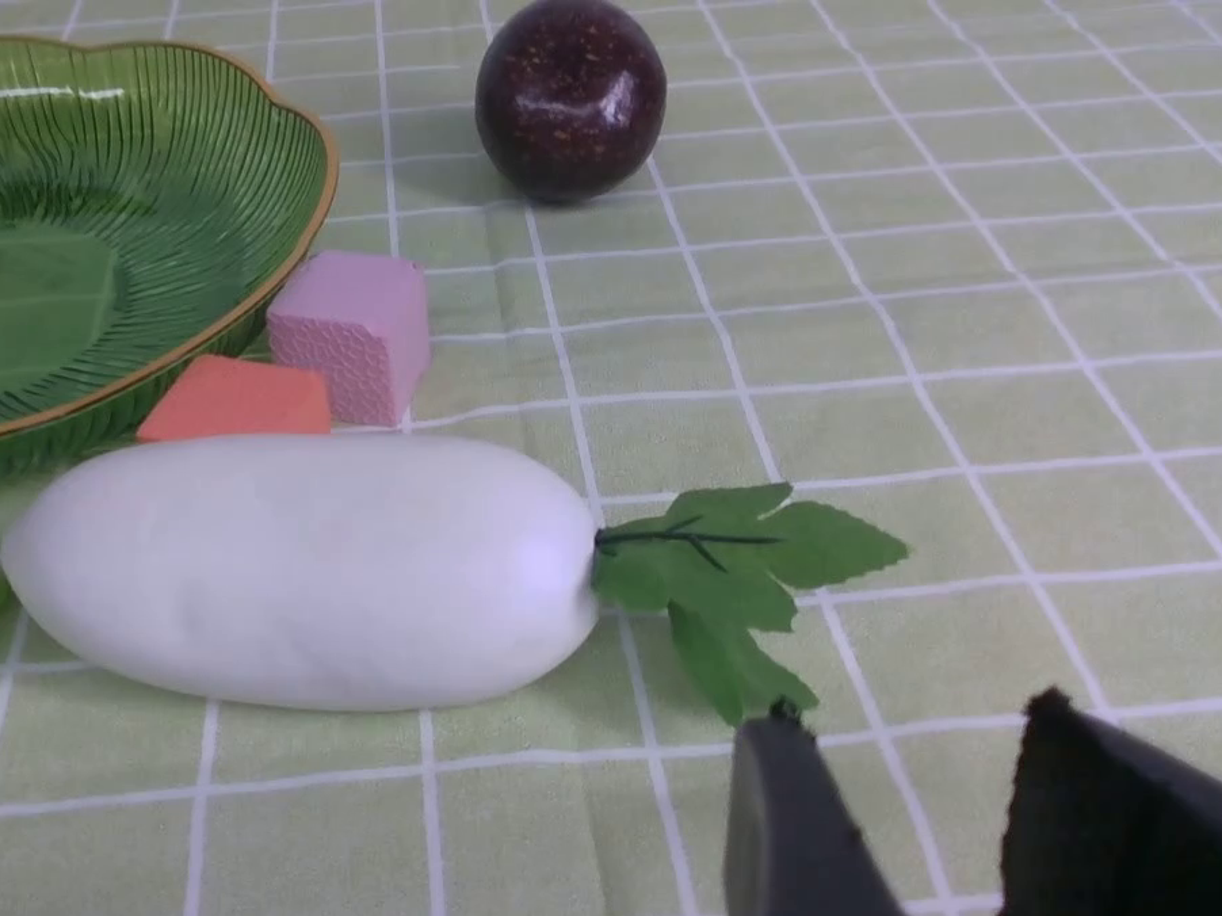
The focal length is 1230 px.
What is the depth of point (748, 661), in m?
0.258
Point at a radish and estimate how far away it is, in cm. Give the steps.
Position in the image: (294, 571)
Edges: (413, 708), (420, 435)
Size in pixels = sqrt((420 - 413)**2 + (708 - 435)**2) = 273 px
Real size ~ 5.8 cm
Distance from the camera = focal length * real size / size in pixels = 1230 * 5.8 / 273 = 26.1 cm
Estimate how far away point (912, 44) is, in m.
0.494
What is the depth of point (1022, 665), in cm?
27.1
